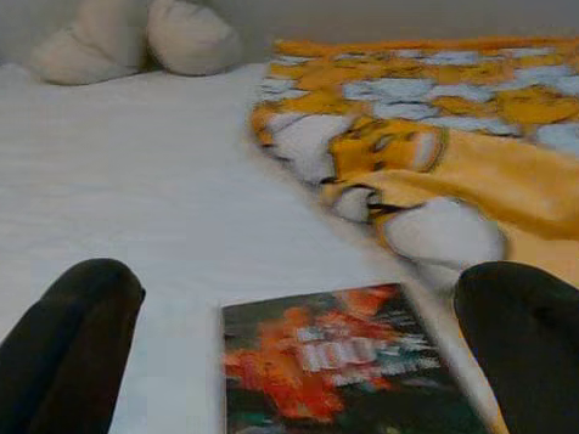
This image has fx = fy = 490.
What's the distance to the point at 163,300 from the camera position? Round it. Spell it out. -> Thirty-eight centimetres
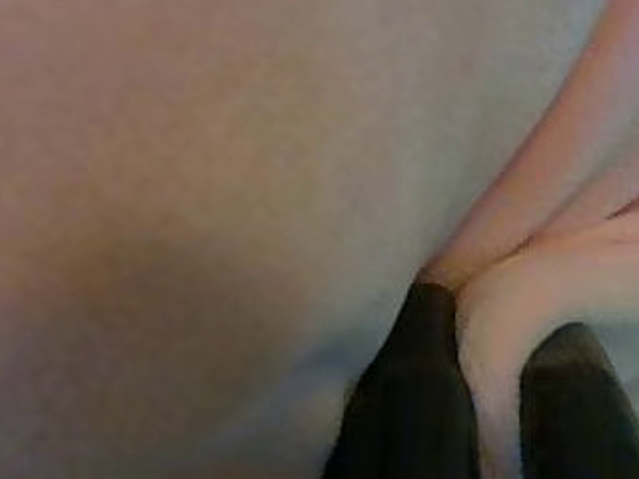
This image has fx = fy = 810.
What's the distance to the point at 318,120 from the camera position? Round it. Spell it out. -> Six centimetres
